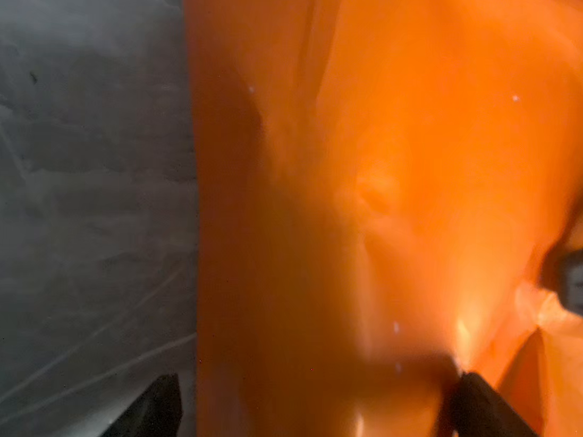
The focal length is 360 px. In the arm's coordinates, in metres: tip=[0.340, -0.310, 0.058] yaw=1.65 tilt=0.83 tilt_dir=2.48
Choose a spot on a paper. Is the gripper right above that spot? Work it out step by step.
Paper: pixel (410, 118)
Spot straight below the gripper: (316, 398)
Offset right in the image ~ 0.003 m
Offset up in the image ~ 0.064 m
Image right, in the arm's axes = (cos(yaw), sin(yaw)) = (cos(1.65), sin(1.65)) = (-0.079, 0.997)
Image up, in the arm's axes = (-sin(yaw), cos(yaw)) = (-0.997, -0.079)
Move = offset right * image right + offset up * image up = 0.003 * (-0.079, 0.997) + 0.064 * (-0.997, -0.079) = (-0.064, -0.002) m
New position = tip + move = (0.340, -0.310) + (-0.064, -0.002) = (0.276, -0.312) m
Distance to move = sqrt((-0.064)**2 + (-0.002)**2) = 0.064 m
Lined up (within 0.02 m)? 0.064 >= 0.02, so no
